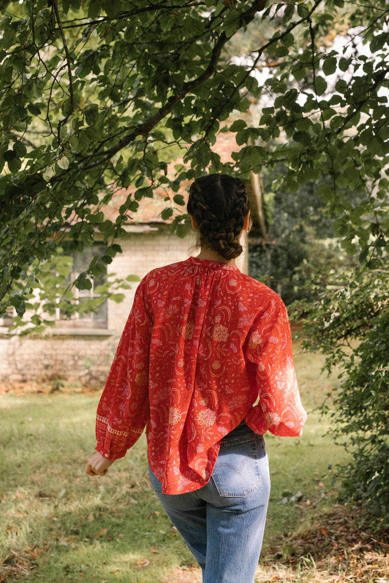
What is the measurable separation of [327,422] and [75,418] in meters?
3.78

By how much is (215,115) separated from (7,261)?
61.2 inches

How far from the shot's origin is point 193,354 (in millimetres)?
1586

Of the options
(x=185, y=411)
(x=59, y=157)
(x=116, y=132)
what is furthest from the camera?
(x=116, y=132)

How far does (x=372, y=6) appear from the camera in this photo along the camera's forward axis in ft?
12.1

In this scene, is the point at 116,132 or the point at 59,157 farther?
the point at 116,132

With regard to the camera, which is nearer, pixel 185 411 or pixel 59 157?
pixel 185 411

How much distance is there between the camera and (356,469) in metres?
3.18

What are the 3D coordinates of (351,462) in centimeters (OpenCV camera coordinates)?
(140, 153, 423)

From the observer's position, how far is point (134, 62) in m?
3.50

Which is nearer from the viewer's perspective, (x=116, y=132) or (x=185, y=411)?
(x=185, y=411)

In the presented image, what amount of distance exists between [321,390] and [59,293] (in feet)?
18.5

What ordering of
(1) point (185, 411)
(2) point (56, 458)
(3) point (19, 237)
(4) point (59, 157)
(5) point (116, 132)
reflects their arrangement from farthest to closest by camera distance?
(2) point (56, 458) > (5) point (116, 132) > (3) point (19, 237) > (4) point (59, 157) > (1) point (185, 411)

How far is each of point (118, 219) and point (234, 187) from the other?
151 cm

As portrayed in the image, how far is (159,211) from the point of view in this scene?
895 centimetres

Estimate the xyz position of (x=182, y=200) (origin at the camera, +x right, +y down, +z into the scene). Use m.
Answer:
(-0.08, -0.59, 3.08)

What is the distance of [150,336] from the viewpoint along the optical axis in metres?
1.71

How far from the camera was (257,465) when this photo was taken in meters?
1.58

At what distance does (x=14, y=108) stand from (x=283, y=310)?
1.30m

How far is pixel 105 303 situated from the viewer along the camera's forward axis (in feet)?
32.0

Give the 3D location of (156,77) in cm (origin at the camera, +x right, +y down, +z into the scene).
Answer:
(-23, -129, 285)

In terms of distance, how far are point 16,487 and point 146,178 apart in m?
4.36

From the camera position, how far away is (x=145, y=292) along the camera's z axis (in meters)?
1.72
